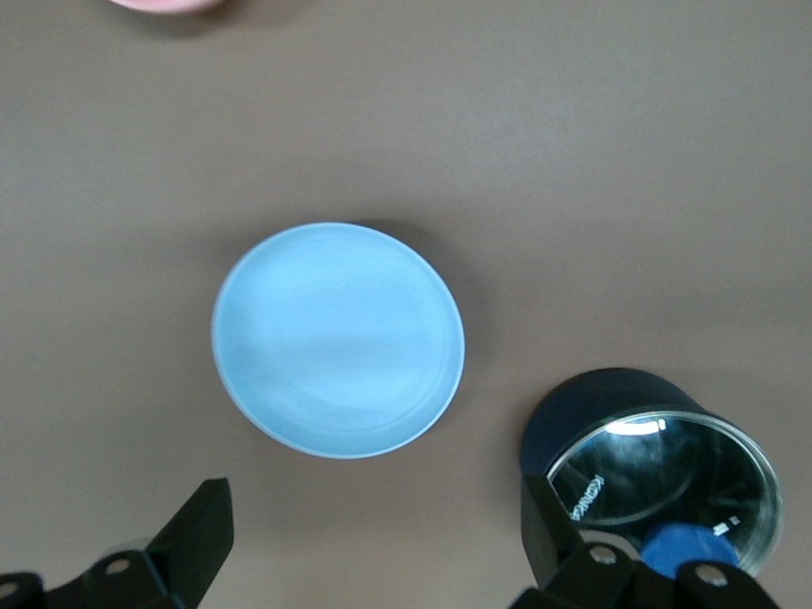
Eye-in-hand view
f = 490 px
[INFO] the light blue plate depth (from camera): 41.5 cm
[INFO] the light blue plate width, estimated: 20.1 cm
